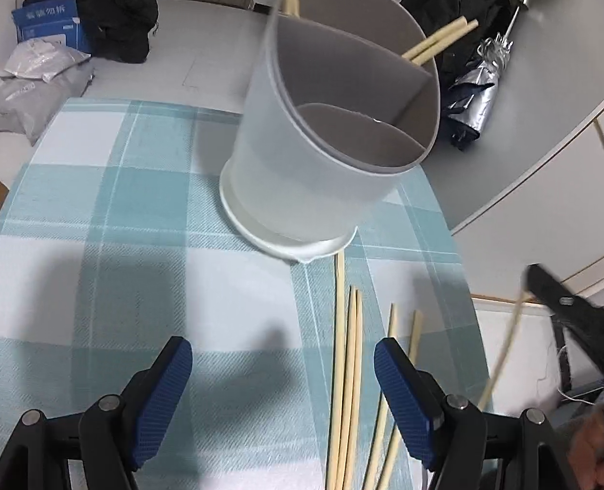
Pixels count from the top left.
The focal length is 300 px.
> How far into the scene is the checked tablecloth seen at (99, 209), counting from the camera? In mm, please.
174 mm
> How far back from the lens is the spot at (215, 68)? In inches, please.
42.5 in
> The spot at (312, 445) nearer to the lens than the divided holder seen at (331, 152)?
no
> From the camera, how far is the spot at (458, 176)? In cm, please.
45.2 cm
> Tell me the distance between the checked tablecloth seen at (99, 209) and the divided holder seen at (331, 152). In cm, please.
16.1 cm
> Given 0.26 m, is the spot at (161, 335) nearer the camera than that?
yes
